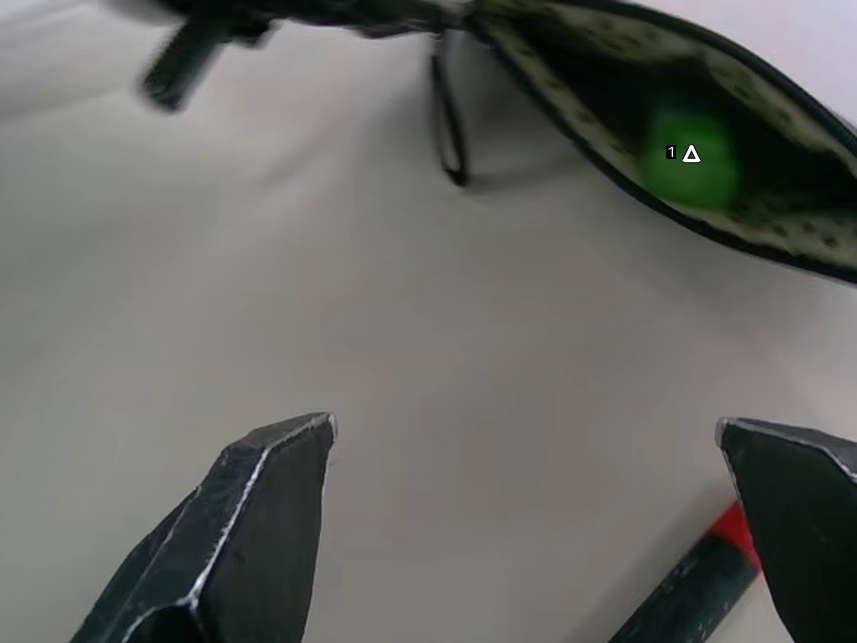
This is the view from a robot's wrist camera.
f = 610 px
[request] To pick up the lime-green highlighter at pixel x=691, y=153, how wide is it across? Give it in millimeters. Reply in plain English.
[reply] Looks like 31 mm.
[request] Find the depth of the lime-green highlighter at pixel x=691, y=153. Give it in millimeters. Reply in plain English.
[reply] The lime-green highlighter at pixel x=691, y=153 sits about 200 mm away.
